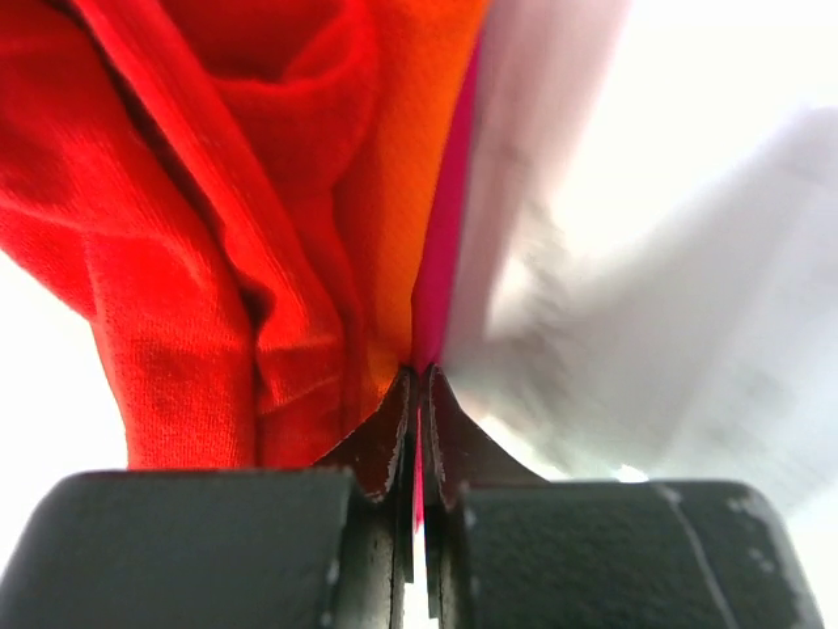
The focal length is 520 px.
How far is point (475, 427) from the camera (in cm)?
9.9
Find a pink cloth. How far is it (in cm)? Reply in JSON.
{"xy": [435, 282], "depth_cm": 12.9}
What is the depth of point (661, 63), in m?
0.075
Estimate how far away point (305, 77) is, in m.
0.105
